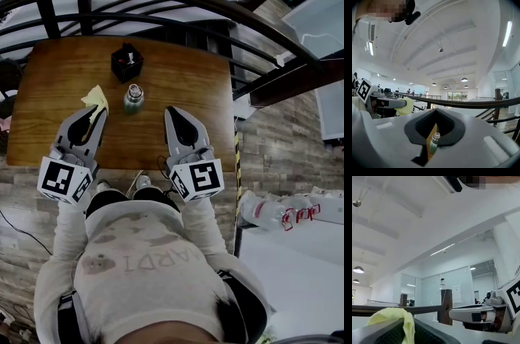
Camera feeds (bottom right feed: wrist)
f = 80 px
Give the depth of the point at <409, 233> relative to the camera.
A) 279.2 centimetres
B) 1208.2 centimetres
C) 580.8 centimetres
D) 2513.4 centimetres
A
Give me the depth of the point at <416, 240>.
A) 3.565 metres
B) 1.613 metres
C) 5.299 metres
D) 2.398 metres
D
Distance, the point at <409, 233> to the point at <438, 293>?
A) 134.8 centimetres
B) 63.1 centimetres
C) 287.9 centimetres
C
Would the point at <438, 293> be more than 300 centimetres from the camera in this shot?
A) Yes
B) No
A
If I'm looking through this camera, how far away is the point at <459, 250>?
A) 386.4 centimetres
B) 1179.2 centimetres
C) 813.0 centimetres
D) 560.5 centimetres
A
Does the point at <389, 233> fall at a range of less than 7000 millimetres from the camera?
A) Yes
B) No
A
